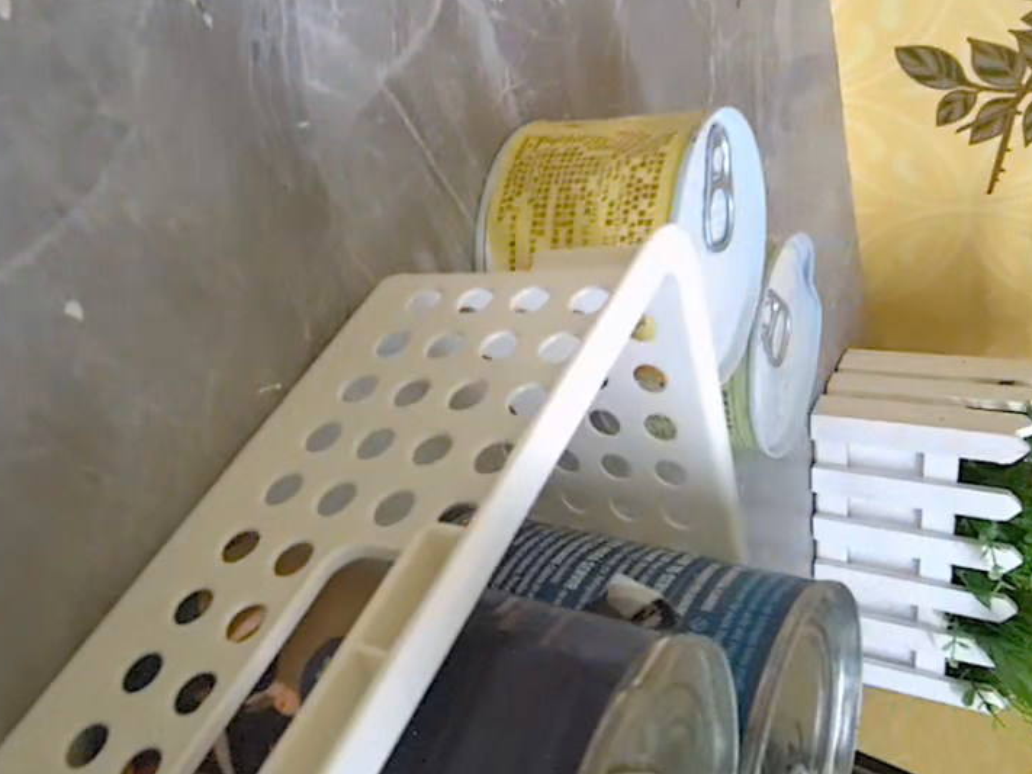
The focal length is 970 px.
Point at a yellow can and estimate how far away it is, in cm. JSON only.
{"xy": [601, 179], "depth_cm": 26.9}
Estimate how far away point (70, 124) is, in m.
0.18
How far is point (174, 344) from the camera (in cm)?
20.5
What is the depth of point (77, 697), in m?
0.18
